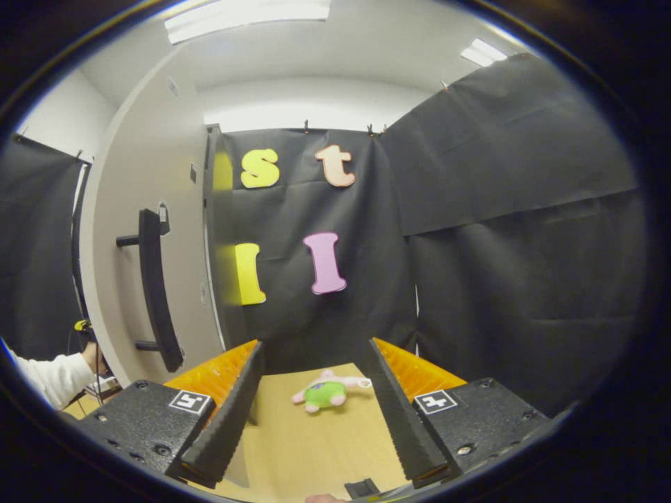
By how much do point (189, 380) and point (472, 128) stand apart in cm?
111.2

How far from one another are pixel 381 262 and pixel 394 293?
0.641ft

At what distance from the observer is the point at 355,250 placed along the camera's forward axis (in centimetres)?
114.3

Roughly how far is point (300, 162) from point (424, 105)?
773 mm

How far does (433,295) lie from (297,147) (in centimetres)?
114.9

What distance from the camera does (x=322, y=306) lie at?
104.5cm

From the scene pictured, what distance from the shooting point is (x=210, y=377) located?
83 millimetres

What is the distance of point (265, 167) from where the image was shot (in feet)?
3.528

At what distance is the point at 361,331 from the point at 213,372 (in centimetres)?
110.0

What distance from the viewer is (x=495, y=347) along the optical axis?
71.3 cm

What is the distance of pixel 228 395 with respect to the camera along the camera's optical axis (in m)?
0.073

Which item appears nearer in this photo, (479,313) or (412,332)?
(479,313)

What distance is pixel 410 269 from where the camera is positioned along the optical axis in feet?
3.862

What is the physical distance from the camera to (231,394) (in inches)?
2.95

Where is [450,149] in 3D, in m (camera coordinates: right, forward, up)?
(0.532, 0.836, 0.519)

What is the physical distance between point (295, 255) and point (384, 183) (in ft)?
2.195

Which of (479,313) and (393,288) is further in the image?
(393,288)

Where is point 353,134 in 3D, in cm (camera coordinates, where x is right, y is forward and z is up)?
(12.5, 121.0, 80.6)

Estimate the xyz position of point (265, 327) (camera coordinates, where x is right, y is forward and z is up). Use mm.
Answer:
(-319, 958, -399)

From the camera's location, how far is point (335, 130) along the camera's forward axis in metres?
1.182
